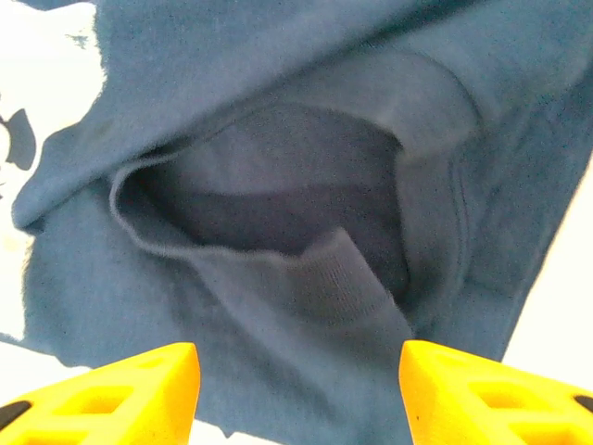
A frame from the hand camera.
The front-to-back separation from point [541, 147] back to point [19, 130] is 0.060m.
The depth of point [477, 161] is 0.130m.
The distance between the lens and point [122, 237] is 0.167m.
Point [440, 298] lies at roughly 0.138m from the camera.
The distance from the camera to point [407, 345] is 0.087m.
